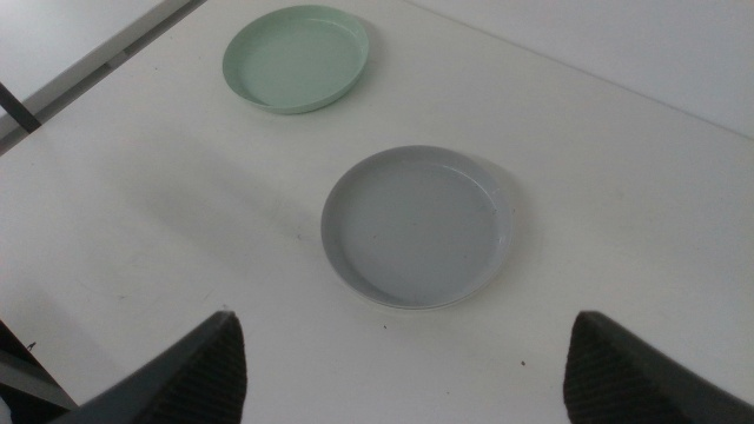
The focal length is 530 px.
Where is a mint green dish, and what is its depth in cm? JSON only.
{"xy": [295, 60], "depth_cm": 68.9}
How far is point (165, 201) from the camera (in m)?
0.584
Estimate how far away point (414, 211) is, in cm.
54.2
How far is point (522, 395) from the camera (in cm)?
43.3
